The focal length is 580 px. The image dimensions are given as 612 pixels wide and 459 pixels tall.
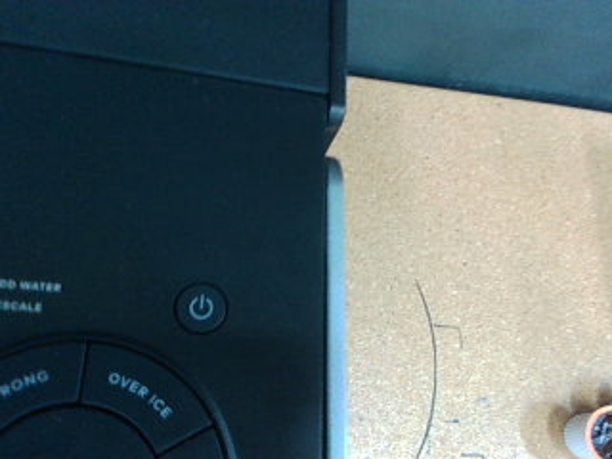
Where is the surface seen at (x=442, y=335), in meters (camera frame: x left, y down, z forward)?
(-0.105, 0.088, 0.483)

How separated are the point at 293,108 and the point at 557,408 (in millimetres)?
422

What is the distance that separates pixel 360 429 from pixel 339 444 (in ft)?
1.060

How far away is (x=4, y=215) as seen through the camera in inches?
5.35

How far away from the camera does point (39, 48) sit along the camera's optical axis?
15.3cm

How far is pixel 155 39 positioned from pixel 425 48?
1.378 feet

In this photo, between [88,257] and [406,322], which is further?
[406,322]

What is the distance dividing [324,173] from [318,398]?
0.196ft

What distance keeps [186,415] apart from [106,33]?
10.3 centimetres

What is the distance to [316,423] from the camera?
13.6 centimetres

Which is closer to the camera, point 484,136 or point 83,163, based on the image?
point 83,163

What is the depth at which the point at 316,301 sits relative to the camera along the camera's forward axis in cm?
14.7

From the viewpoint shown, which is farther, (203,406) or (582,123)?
(582,123)

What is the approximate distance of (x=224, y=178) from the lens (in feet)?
0.500

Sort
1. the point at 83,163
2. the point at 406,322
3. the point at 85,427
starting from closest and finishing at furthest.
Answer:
the point at 85,427, the point at 83,163, the point at 406,322

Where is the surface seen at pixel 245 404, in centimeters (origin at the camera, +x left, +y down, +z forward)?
(1.6, 4.0, 13.4)

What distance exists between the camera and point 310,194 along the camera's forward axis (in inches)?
6.19

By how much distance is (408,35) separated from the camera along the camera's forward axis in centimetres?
52.5

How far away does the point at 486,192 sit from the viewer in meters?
0.540

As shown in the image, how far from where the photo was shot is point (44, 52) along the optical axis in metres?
0.153

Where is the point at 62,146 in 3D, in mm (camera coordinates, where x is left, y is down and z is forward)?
(62, -20, 145)

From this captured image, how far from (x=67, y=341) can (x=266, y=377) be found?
1.76 inches

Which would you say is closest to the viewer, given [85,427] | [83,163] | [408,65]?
[85,427]
